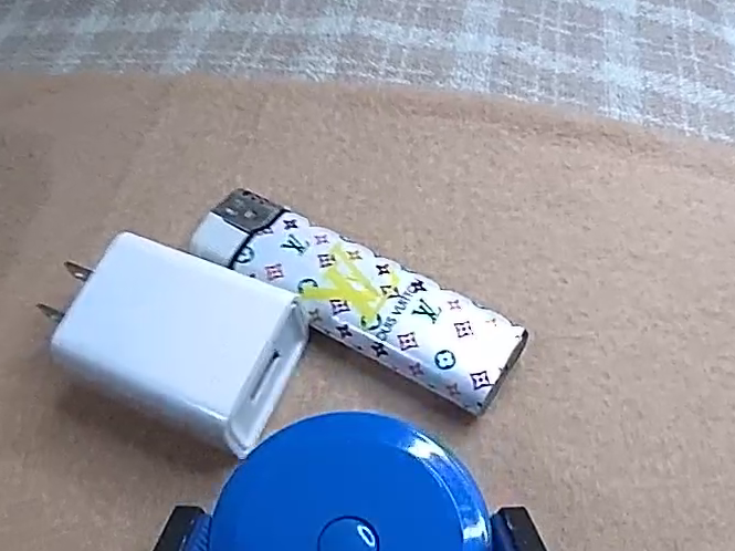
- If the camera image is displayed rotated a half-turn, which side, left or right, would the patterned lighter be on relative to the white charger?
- left
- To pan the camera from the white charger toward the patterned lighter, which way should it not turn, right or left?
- left
